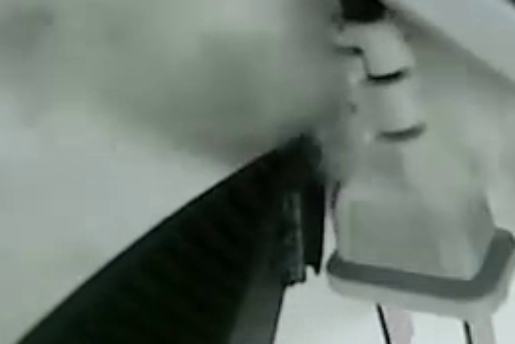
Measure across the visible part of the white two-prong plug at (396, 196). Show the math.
Real size ~ 2.0 cm
Edges: (335, 194), (486, 201)
Size in the image = sqrt((486 - 335)**2 + (201 - 194)**2) = 151 px
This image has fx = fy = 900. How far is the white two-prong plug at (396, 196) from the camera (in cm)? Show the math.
Depth = focal length * real size / size in the image = 900 * 2.0 / 151 = 11.9 cm
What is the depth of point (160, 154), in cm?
12.0
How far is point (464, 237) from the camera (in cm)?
11.3
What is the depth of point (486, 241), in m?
0.118
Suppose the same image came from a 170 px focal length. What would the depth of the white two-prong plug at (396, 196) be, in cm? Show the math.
Depth = focal length * real size / size in the image = 170 * 2.0 / 151 = 2.3 cm
